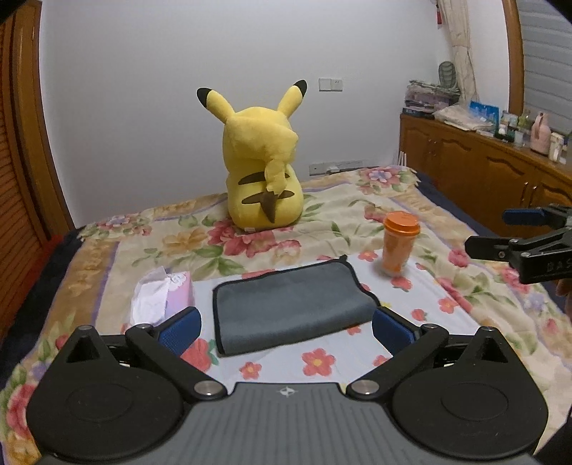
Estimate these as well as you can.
With x increasing rightward, is the step dx from the image centre to the orange cup positive?
yes
Suppose someone at the camera is told the yellow plush toy is rightward of the orange cup. Were they told the truth?
no
Cutting away the image from the top down, is the yellow plush toy gone before the orange cup?
yes
Could a hand that only just wraps around the orange cup manage to wrap around the dark grey towel at 275,309?
no
